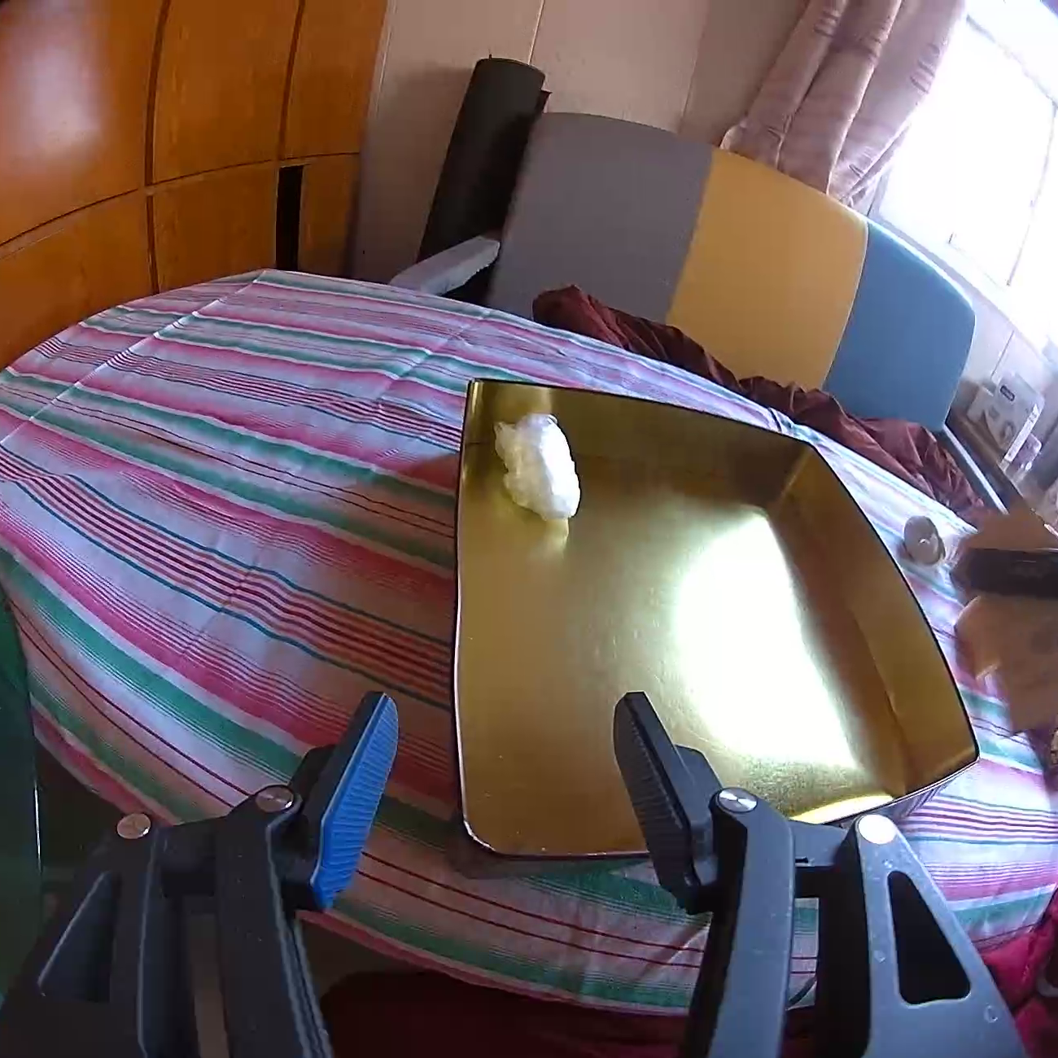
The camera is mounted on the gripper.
What's the actual width across the white wad at <538, 477>? Answer in centimeters.
4.2 cm

Determine the distance from the gold tray at <874, 570> to the white wad at <538, 477>. Answer in centimeters.
23.1 cm

Depth of the gold tray at <874, 570> from the viewer? Answer in centimeters.
26.4 cm

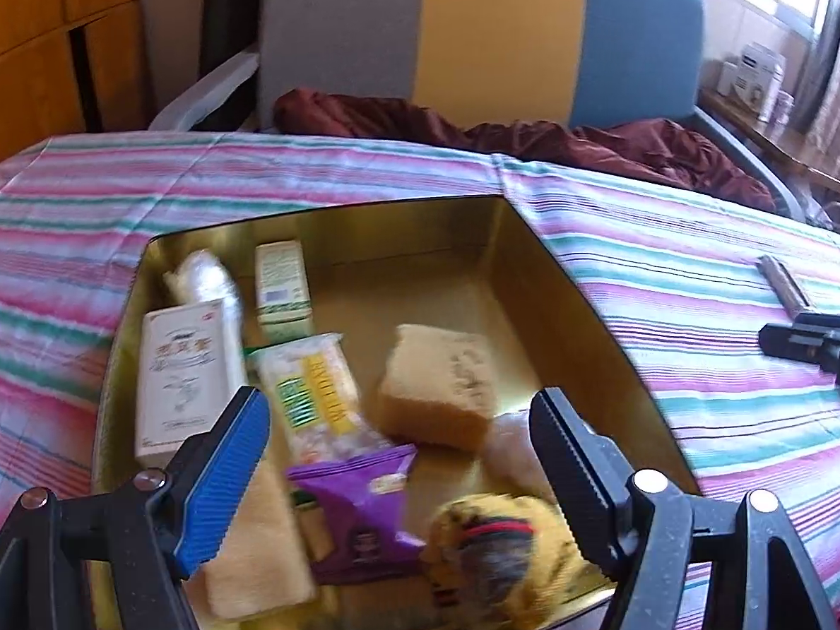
What's the actual width across the sponge at <444, 388>? Answer in centimeters.
5.9 cm

Depth of the sponge at <444, 388> from the viewer? Answer in centimeters.
20.9 cm

